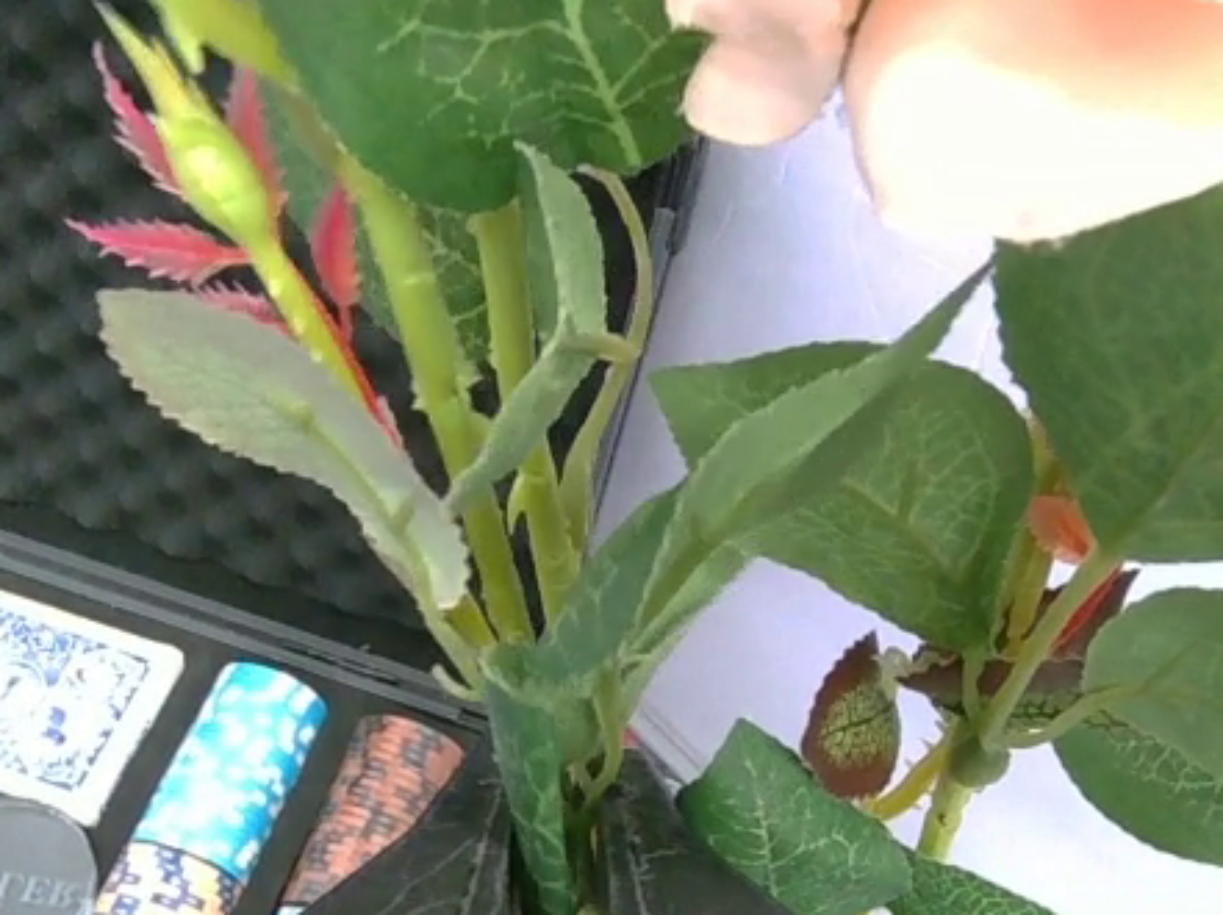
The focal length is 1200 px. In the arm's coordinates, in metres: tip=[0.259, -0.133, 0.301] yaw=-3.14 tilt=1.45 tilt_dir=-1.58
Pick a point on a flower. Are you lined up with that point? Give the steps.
Flower: at (1063, 92)
Where the gripper would land if it went straight down: (558, 774)
Error right in the image ≈ 0.022 m
Error up in the image ≈ -0.003 m
Image right, in the arm's axes = (cos(yaw), sin(yaw)) = (cos(-3.14), sin(-3.14)) = (-1.000, -0.002)
Image up, in the arm's axes = (-sin(yaw), cos(yaw)) = (0.002, -1.000)
Move = error right × image right + error up × image up = 0.022 × (-1.000, -0.002) + (-0.003) × (0.002, -1.000) = (-0.022, 0.003) m
New position = tip + move = (0.259, -0.133) + (-0.022, 0.003) = (0.237, -0.130) m
Distance to move = √((-0.022)² + 0.003²) = 0.022 m
Lined up (within 0.02 m)? 0.022 ≥ 0.02, so no
